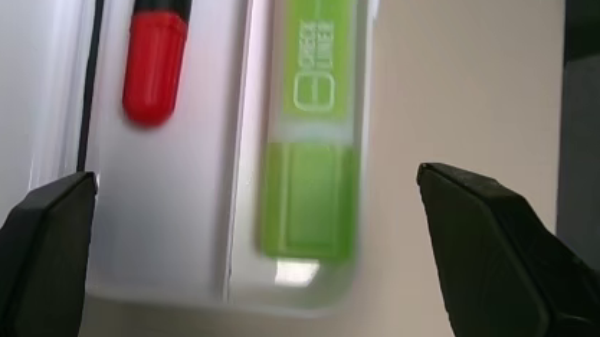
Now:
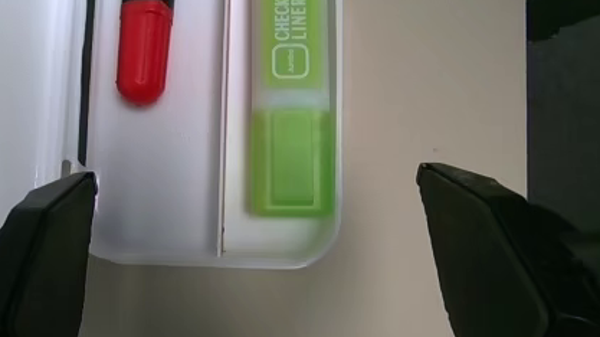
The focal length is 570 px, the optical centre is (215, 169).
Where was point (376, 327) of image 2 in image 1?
out of view
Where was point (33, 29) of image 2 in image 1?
[35, 37]
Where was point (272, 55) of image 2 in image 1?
[294, 83]
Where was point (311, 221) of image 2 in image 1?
[327, 265]
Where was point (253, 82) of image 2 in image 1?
[272, 110]
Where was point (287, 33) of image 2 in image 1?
[311, 61]
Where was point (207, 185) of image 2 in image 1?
[215, 218]
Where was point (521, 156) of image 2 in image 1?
[554, 207]
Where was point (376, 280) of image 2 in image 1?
[392, 333]
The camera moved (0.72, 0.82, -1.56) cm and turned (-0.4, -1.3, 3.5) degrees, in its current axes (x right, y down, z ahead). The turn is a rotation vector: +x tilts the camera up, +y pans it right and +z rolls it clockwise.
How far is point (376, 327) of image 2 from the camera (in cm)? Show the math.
Same point in image 1: out of view, so can't triangulate
Depth by eye: about 17.7 cm
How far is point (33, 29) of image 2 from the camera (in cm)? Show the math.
Same point in image 1: (35, 37)
Lens distortion: small
Without the rotation = (35, 37) rotated by (0.4, 1.3, -3.5) degrees = (41, 45)
Parallax in y = 45 - 29 = 16 px
Pixels from centre = 45 - 169 = -124 px
Depth = (focal length * move down - pixels from centre * move ahead) / parallax = (570 * 0.82 - (-124) * (-1.56)) / 16 = (467.4 - 193.44) / 16 = 273.96 / 16 = 17.1 cm
